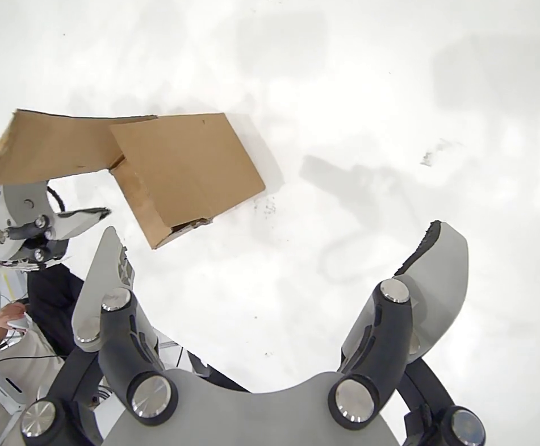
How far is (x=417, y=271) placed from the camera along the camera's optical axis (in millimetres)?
82

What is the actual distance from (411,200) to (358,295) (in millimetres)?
99

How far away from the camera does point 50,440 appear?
0.059 m

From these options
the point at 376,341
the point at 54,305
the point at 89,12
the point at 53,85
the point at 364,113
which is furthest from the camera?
the point at 54,305

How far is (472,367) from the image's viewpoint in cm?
22.3

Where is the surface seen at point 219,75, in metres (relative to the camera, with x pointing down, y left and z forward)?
(-0.127, 0.048, 0.230)

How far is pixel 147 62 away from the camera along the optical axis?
0.257 metres

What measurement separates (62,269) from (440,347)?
1273 millimetres

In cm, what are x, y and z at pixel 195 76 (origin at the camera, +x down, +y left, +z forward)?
(-13.2, 7.2, 24.0)

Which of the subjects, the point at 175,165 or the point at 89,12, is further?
the point at 89,12

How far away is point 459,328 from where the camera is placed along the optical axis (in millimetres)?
217

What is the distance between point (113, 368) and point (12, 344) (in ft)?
4.191

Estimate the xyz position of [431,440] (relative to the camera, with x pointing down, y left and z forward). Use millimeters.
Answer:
(53, -39, 65)

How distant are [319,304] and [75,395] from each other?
0.227 metres

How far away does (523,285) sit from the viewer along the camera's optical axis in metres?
0.185

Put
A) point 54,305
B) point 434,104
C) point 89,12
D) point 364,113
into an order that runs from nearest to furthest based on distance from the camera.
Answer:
point 434,104, point 364,113, point 89,12, point 54,305

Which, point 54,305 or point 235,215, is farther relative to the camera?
point 54,305

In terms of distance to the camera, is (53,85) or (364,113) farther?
(53,85)

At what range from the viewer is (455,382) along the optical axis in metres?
0.235

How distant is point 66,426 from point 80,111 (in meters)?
0.384

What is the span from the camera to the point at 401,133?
186 millimetres

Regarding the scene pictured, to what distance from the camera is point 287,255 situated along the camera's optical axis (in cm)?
26.9

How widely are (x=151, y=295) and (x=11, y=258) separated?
22.1cm
